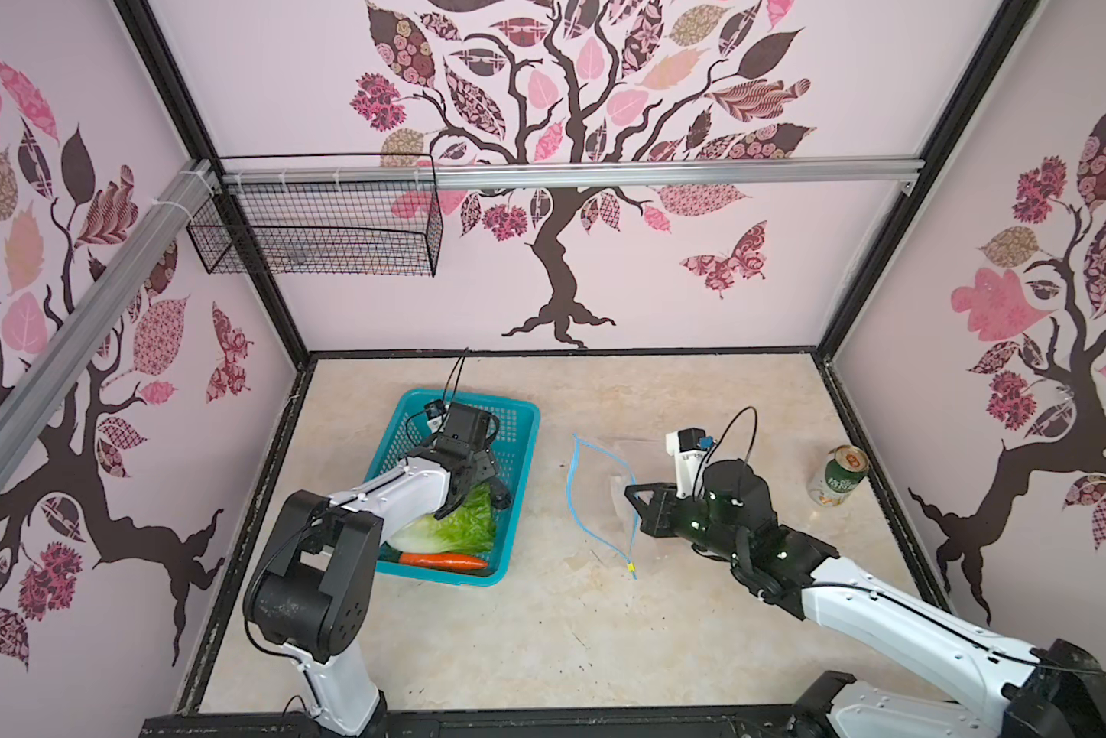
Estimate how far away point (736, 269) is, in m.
1.145
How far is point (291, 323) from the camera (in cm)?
119.4
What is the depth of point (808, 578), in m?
0.568
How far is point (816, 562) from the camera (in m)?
0.583
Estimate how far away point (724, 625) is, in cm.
87.2
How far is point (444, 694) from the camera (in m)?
0.812
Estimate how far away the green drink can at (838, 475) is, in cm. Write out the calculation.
Opposite edges: (818, 505), (857, 445)
Actual span: about 12.3 cm
Apparent span = sqrt((857 - 818)^2 + (505 - 445)^2) = 72 px
Focal length: about 550 px
Distance from the camera = focal length * actual span / apparent span = 550 * 12.3 / 72 = 94.0 cm
